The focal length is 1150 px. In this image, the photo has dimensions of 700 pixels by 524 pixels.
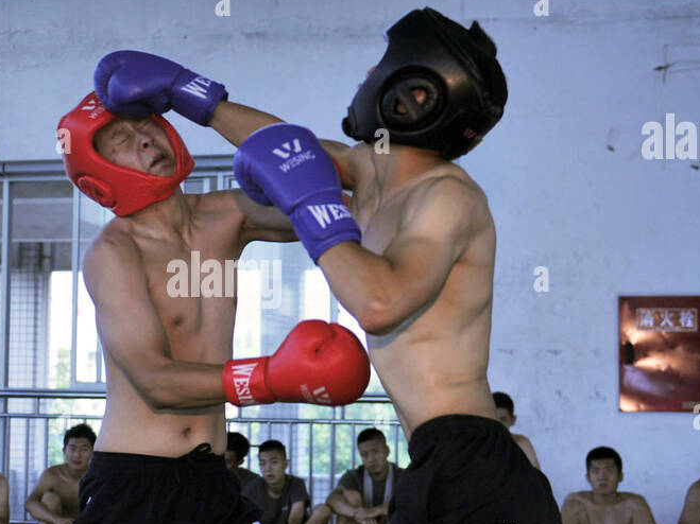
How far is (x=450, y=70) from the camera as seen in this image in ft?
6.85

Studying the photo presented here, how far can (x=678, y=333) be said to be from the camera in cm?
761

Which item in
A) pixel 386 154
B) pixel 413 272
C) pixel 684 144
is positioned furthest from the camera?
pixel 684 144

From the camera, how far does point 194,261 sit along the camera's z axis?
2.57 m

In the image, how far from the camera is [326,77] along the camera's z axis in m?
7.98

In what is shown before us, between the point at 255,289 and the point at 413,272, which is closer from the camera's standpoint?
the point at 413,272

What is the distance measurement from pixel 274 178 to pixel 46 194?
6.82 m

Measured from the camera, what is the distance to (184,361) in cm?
241

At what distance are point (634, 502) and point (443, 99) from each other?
4945mm

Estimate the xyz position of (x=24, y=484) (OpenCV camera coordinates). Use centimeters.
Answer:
(-247, 169, 845)

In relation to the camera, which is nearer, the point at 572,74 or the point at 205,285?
the point at 205,285

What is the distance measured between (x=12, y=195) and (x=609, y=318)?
169 inches

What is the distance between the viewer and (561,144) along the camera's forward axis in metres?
7.80

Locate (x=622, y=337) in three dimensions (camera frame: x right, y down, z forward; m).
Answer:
(1.75, 0.50, 7.64)

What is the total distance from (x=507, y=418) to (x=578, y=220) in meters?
1.85

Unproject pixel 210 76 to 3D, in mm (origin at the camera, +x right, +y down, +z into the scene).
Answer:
(-977, -1296, 8049)

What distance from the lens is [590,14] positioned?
7.86 m

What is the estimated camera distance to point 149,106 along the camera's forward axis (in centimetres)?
252

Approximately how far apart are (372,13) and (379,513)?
342 centimetres

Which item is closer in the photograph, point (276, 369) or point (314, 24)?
point (276, 369)

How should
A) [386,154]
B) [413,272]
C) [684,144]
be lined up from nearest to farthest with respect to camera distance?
[413,272] < [386,154] < [684,144]

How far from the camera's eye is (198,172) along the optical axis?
26.8ft

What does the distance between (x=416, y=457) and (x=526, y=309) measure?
18.9 ft
